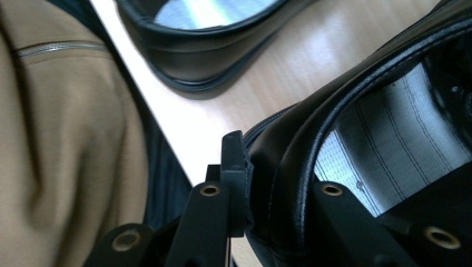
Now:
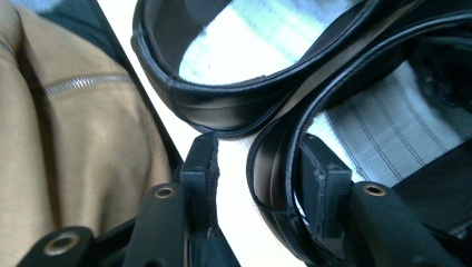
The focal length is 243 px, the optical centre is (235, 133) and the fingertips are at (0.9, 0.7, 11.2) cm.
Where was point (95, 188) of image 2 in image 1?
[72, 145]
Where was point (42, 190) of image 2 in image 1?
[22, 142]
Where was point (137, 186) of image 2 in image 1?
[112, 148]
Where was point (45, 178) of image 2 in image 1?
[24, 133]
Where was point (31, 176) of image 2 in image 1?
[11, 128]
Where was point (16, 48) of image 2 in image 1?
out of view
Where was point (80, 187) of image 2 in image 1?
[58, 144]
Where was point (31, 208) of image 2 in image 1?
[14, 156]
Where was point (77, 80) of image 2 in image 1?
[52, 46]
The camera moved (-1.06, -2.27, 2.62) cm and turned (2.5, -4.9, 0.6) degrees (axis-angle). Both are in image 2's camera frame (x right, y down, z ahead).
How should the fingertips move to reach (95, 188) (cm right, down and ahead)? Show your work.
Match in image 1: (72, 145)
Lens distortion: small
Without the rotation = (72, 145) rotated by (-2.5, 4.9, -0.6) degrees = (100, 156)
Parallax in y = 156 - 188 = -32 px
Pixels from centre = 156 - 133 = 23 px
Depth = (focal length · move down - pixels from centre · move ahead) / parallax = (243 · (-2.27) - 23 · 2.62) / (-32) = (-551.61 - 60.26) / (-32) = -611.87 / (-32) = 19.1 cm
Right of the camera = (x - centre x) · depth / focal length = (95 - 235) · 19.1 / 243 = -11.0 cm
Down from the camera = (y - centre y) · depth / focal length = (188 - 133) · 19.1 / 243 = 4.3 cm
From the fingertips = (right, down, depth) - fingertips = (-11.0, 4.3, 19.1) - (0.9, 0.7, 11.2) = (-11.9, 3.6, 7.9) cm
If I closed now, would that point be between the fingertips? no
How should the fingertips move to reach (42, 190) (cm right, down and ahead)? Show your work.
Match in image 1: (22, 142)
Lens distortion: small
Without the rotation = (22, 142) rotated by (-2.5, 4.9, -0.6) degrees = (56, 154)
Parallax in y = 154 - 190 = -36 px
Pixels from centre = 154 - 133 = 21 px
Depth = (focal length · move down - pixels from centre · move ahead) / parallax = (243 · (-2.27) - 21 · 2.62) / (-36) = (-551.61 - 55.02) / (-36) = -606.63 / (-36) = 16.9 cm
Right of the camera ≈ -13.6 cm
Down from the camera ≈ 4.1 cm
From the fingertips = (right, down, depth) - fingertips = (-13.6, 4.1, 16.9) - (0.9, 0.7, 11.2) = (-14.5, 3.4, 5.7) cm
If I closed now, would that point be between the fingertips? no
